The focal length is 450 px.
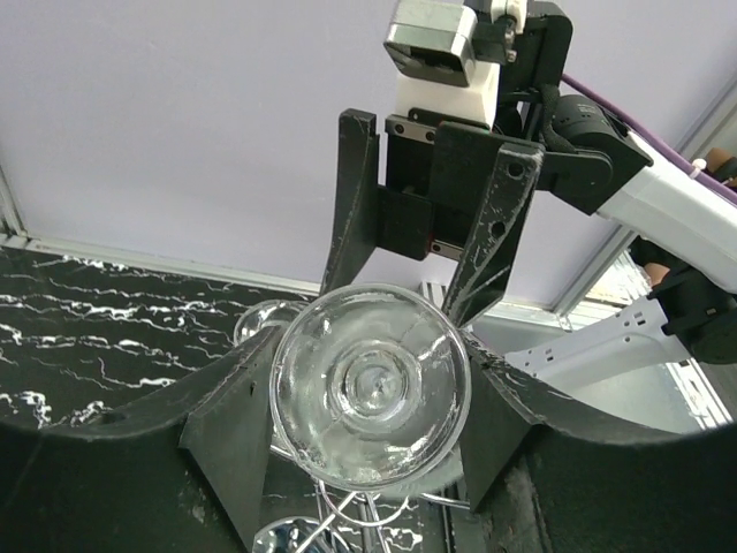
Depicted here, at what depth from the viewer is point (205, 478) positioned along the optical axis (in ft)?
0.246

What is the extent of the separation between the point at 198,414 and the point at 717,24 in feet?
2.526

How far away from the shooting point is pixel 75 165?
69.1cm

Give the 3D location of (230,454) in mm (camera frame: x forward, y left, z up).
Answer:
(89, 28, -35)

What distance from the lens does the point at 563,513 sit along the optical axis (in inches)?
2.46

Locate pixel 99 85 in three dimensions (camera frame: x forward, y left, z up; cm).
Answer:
(61.0, 37.2, 26.8)

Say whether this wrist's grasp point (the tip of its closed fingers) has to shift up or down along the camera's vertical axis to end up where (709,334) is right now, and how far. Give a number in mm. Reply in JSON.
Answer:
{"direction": "down", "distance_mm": 31}

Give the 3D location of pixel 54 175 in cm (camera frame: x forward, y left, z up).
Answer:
(70.3, 49.9, 16.6)

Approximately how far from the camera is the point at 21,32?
1.847 ft

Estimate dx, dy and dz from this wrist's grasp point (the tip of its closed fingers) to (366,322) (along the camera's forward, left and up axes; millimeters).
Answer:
(-20, -1, 7)

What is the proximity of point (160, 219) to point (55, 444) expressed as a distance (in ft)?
2.633

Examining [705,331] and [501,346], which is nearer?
[705,331]

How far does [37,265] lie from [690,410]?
3.760ft

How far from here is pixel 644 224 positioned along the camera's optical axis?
14.03 inches

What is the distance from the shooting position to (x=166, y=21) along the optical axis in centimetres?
55.8

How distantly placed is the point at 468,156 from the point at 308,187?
509 millimetres

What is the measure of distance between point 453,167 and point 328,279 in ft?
0.324

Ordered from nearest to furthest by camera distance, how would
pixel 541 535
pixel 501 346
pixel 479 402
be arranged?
pixel 541 535, pixel 479 402, pixel 501 346

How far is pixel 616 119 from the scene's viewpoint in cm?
33.8

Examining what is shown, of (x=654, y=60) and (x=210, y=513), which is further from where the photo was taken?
(x=654, y=60)

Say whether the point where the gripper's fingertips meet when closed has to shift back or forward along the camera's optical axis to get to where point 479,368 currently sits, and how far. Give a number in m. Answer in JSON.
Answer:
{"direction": "back", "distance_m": 0.042}

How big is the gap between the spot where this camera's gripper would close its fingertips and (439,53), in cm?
14.9

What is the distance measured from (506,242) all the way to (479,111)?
0.076 metres

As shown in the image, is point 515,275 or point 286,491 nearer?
point 286,491

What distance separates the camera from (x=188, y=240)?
797 millimetres

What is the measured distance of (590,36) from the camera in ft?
1.890

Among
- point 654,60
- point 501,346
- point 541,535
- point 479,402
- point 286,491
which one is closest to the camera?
point 541,535
